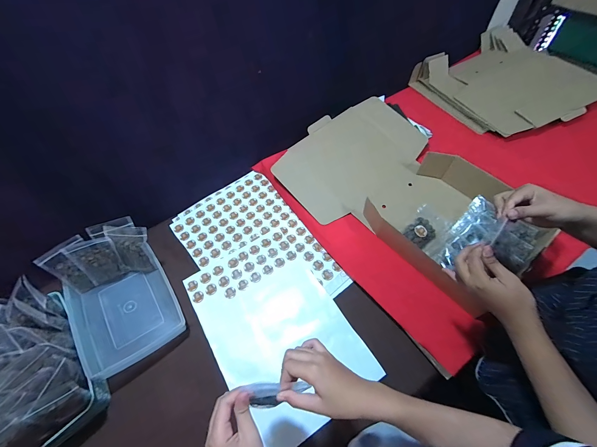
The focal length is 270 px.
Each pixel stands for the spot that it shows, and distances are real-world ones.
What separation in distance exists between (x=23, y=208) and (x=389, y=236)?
0.897 metres

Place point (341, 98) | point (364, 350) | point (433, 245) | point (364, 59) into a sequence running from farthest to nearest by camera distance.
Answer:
1. point (341, 98)
2. point (364, 59)
3. point (433, 245)
4. point (364, 350)

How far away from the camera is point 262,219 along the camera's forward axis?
852mm

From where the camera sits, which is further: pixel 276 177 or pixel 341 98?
pixel 341 98

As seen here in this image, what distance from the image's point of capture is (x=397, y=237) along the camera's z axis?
689 mm

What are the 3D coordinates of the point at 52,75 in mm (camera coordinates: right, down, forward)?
(-562, -338, 617)

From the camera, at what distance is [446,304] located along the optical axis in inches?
25.94

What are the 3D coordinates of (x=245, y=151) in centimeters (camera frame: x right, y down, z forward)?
(-18.0, -24.7, 92.3)

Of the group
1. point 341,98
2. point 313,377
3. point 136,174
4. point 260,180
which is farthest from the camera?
point 341,98

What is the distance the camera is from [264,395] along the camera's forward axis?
0.358 metres

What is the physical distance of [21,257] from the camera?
65.9cm

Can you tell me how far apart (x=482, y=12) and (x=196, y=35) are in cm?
113.1

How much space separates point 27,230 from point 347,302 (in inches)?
31.98

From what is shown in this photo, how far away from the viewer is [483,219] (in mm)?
747

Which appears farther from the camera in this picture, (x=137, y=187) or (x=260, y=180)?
(x=260, y=180)

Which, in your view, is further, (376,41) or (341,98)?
(341,98)

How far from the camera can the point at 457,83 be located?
1044mm

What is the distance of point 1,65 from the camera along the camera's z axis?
55.2 centimetres

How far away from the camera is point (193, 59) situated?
756mm

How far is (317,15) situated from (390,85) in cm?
40.6

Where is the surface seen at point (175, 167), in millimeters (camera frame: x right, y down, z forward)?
(-392, -179, 860)

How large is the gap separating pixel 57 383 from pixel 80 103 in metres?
0.631

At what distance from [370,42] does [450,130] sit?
459mm
